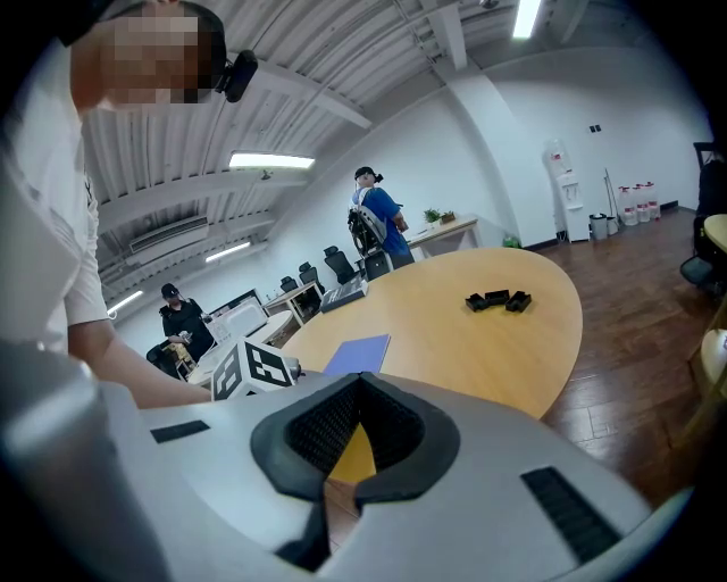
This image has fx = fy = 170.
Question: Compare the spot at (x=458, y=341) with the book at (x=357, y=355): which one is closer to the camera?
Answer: The spot at (x=458, y=341) is the nearer one.

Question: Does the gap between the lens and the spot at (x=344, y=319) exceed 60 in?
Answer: no

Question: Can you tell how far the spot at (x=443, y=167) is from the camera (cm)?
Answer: The depth is 207.5 cm.

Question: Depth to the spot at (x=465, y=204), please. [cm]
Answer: Maybe 217.5 cm.

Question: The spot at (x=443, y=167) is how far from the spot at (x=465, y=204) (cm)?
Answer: Around 62.5 cm, point to point.

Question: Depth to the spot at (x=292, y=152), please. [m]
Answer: Estimated at 2.407 m.

